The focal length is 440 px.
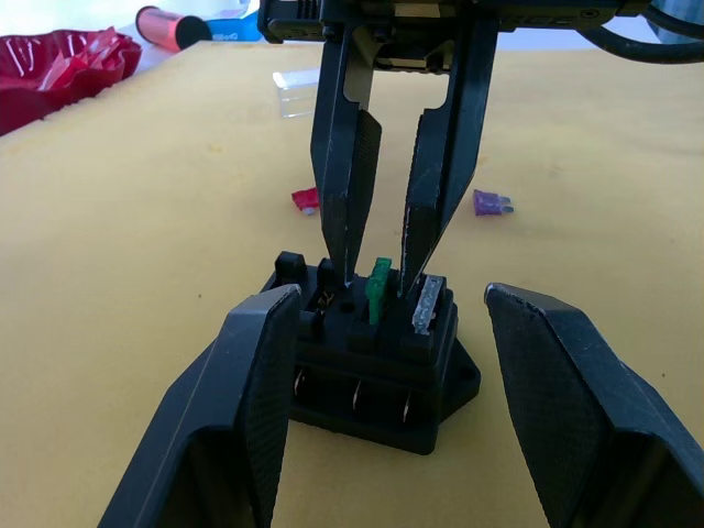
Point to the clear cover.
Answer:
(295, 90)

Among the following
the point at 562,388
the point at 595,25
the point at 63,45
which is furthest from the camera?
the point at 63,45

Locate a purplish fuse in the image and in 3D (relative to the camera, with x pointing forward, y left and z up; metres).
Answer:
(492, 202), at (0.221, -0.072, 0.031)

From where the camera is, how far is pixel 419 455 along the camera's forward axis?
0.128 meters

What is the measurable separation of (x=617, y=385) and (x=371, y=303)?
7.2cm

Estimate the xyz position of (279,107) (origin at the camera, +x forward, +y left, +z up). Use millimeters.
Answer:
(352, 58, 128)

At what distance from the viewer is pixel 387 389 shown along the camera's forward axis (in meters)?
0.125

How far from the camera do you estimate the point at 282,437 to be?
3.00 inches

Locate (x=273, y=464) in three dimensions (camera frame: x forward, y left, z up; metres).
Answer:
(0.071, 0.013, -0.033)

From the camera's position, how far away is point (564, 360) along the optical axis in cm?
6.5

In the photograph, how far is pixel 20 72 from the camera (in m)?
0.483

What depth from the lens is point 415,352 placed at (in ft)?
0.380

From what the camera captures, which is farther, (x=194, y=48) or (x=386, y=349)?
(x=194, y=48)

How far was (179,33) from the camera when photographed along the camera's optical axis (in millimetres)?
537

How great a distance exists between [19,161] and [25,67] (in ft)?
0.867

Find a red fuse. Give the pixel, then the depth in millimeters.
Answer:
(305, 198), 230 millimeters

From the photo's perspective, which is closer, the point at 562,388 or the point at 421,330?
the point at 562,388

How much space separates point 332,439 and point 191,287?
9.5 centimetres

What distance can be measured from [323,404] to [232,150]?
0.215 meters

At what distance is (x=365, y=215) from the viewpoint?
5.39 inches
